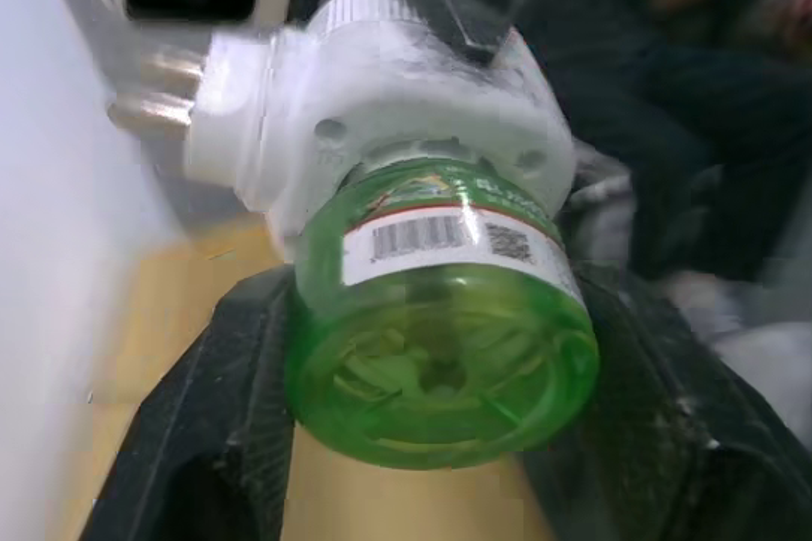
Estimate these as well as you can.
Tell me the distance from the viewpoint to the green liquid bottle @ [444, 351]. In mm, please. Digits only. 75
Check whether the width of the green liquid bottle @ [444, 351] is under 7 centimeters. yes
